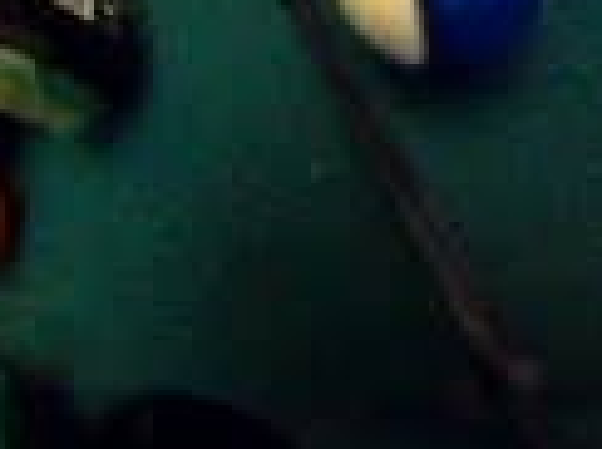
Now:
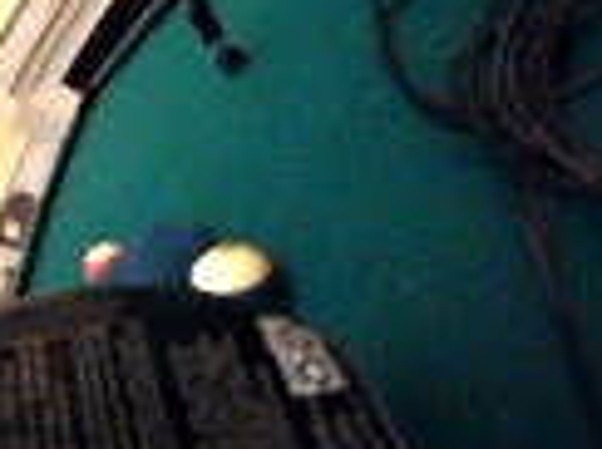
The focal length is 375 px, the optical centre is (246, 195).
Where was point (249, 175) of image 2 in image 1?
out of view
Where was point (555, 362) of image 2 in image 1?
out of view
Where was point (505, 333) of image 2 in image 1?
out of view
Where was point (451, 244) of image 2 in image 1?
out of view
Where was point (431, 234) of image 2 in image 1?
out of view
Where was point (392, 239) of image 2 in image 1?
out of view
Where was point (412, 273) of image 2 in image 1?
out of view
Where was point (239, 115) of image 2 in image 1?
out of view
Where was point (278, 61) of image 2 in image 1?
out of view
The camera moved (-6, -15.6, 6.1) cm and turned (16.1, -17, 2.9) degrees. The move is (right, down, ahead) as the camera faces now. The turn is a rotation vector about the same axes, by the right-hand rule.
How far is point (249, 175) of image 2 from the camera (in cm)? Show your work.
In image 1: out of view, so can't triangulate
Estimated depth ~ 32.8 cm
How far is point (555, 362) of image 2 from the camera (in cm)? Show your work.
In image 1: out of view, so can't triangulate
Estimated depth ~ 11.5 cm
